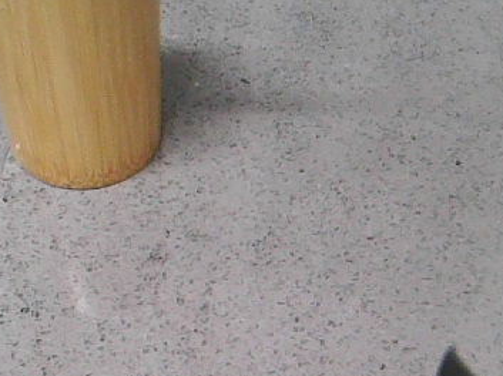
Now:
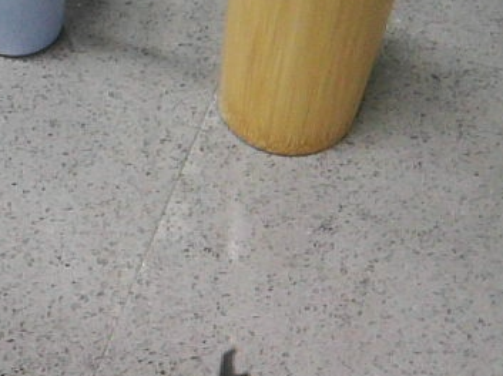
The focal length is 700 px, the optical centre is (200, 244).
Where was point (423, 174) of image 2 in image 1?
[249, 181]
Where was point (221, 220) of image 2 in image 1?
[37, 273]
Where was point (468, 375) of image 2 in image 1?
out of view
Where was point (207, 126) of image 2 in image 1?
[8, 173]
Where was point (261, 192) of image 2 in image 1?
[79, 234]
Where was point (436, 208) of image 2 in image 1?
[267, 213]
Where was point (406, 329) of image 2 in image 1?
[256, 349]
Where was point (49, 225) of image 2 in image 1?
out of view
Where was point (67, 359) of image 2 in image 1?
out of view
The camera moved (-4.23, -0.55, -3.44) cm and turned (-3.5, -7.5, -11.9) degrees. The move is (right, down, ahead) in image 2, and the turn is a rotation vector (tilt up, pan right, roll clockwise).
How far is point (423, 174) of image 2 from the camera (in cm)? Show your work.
In image 1: (249, 181)
Lens distortion: small
Without the rotation = (249, 181) rotated by (3.5, 7.5, 11.9) degrees = (359, 158)
Parallax in x = 359 - 423 = -64 px
Pixels from centre = 359 - 200 = 159 px
Depth = (focal length * move right - pixels from centre * move ahead) / parallax = (700 * (-4.23) - 159 * (-3.44)) / (-64) = (-2961 - (-546.96)) / (-64) = -2414.04 / (-64) = 37.7 cm
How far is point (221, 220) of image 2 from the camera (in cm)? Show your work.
In image 1: (37, 273)
Lens distortion: small
Without the rotation = (37, 273) rotated by (3.5, 7.5, 11.9) degrees = (133, 206)
Parallax in x = 133 - 221 = -88 px
Pixels from centre = 133 - 200 = -67 px
Depth = (focal length * move right - pixels from centre * move ahead) / parallax = (700 * (-4.23) - (-67) * (-3.44)) / (-88) = (-2961 - 230.48) / (-88) = -3191.48 / (-88) = 36.3 cm
